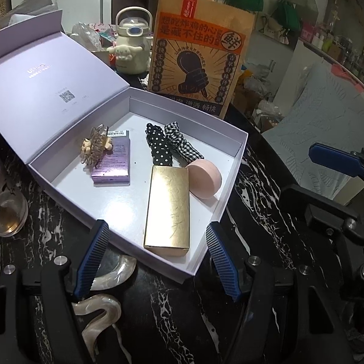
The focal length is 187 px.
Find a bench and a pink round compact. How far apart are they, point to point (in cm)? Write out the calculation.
Bench: pixel (254, 200), depth ≈ 25.4 cm
Pink round compact: pixel (205, 178), depth ≈ 21.4 cm
Offset in the image plane ≈ 9.7 cm
Depth offset = 25.4 - 21.4 = 4.0 cm
Straight-line distance = √(offset in the image plane² + depth offset²) = √(9.7² + 4.0²) = 10.5 cm
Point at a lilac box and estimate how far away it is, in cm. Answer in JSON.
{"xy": [203, 218], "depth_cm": 22.9}
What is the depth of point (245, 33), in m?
0.200
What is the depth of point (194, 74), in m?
0.275
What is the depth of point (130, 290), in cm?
17.3
